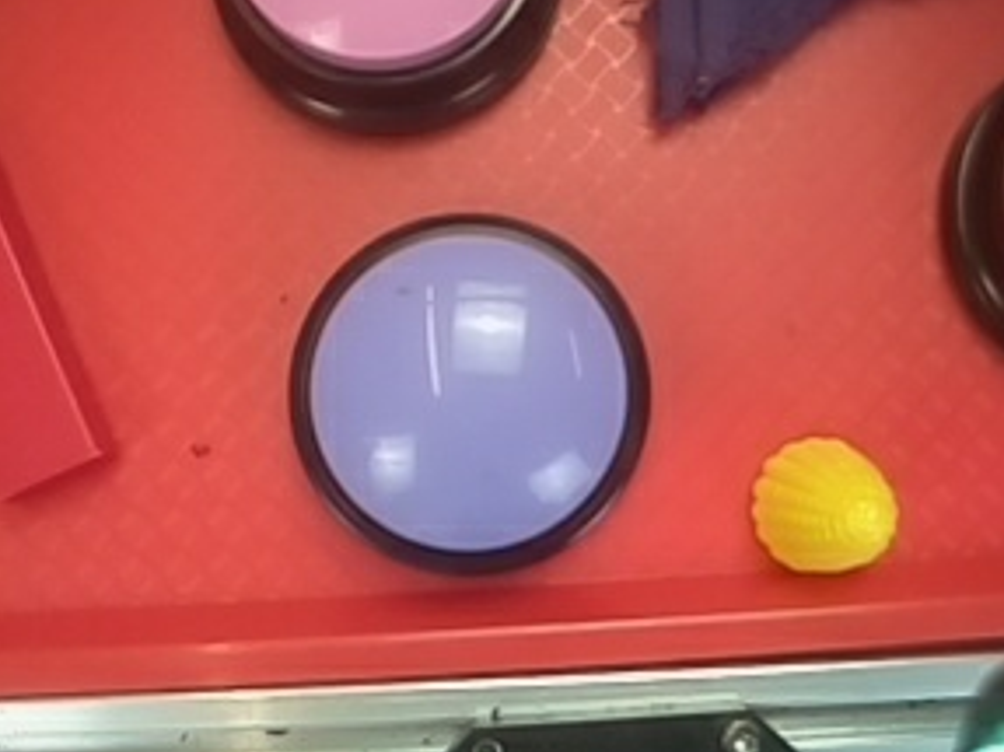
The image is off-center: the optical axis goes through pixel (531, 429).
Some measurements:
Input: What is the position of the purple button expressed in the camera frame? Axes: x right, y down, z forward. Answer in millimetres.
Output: (-13, -9, 261)
